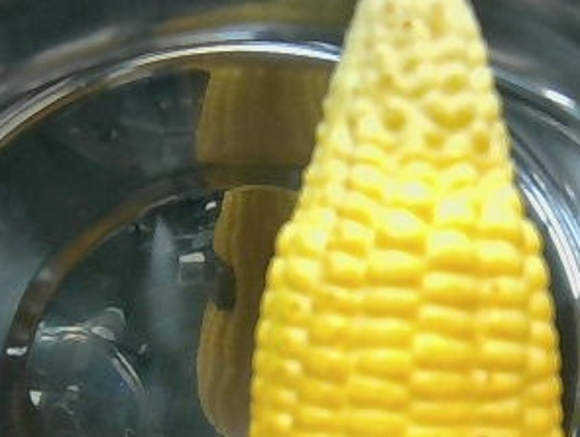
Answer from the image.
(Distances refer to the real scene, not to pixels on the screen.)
how far away is the point at (360, 319) from the point at (93, 278)
Use a full sentence. Answer: distance from the point at (93, 278) to the point at (360, 319) is roughly 15.1 centimetres
What's the range from the camera to the point at (126, 199)? Use a full sentence. Answer: The point at (126, 199) has a depth from the camera of 23.7 centimetres.
what is distance of the point at (392, 249) to the camera
Use a full sentence. Answer: The distance from the camera to the point at (392, 249) is 11.0 centimetres.
The point at (411, 172): more than 20 centimetres from the lens or not? Answer: No.
Can you tell me which is farther away, the point at (93, 278) or the point at (286, 428)? Use a full sentence. Answer: Between the point at (93, 278) and the point at (286, 428), the greater distance from the camera belongs to the point at (93, 278).
What distance is the point at (317, 373) from the camera at? Use a full sentence. Answer: The camera sees the point at (317, 373) at a depth of 11.2 centimetres.
how far away is the point at (360, 319) from the camera in this shot
Use a full sentence. Answer: The point at (360, 319) has a depth from the camera of 11.0 centimetres.
